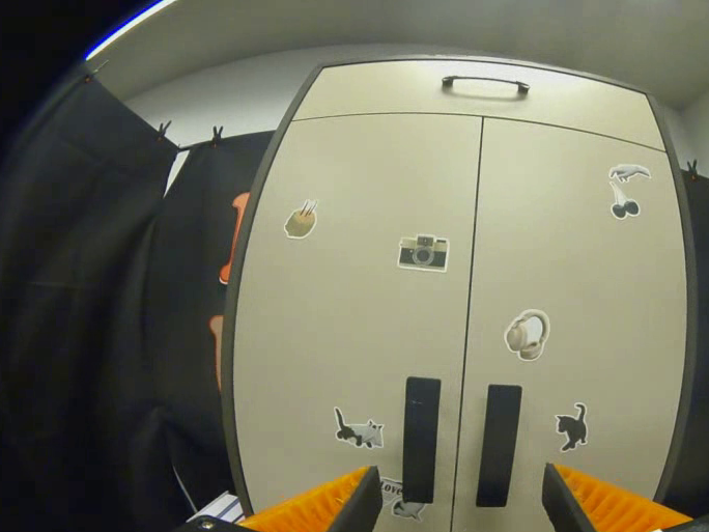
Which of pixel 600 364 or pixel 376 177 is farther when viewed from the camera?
pixel 376 177

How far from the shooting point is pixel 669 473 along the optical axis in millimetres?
168

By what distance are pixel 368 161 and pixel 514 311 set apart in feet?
0.785

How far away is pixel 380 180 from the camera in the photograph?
13.56 inches

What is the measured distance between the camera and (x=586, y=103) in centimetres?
31.4

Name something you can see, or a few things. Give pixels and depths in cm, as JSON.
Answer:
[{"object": "cabinet doors", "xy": [466, 350], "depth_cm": 27.8}]

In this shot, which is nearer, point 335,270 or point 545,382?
point 545,382

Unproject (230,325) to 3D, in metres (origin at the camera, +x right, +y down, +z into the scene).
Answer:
(-0.141, 0.066, 0.345)

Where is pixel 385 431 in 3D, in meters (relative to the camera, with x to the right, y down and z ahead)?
(0.020, 0.178, 0.280)

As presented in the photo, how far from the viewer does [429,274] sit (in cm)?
30.4

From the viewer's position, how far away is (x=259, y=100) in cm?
187.1

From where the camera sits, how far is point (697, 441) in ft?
1.203

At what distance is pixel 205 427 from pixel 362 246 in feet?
2.690

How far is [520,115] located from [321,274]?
31.1cm

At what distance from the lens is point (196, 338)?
0.845m

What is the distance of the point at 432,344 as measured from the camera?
289 millimetres

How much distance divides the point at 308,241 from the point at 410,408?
0.212 metres
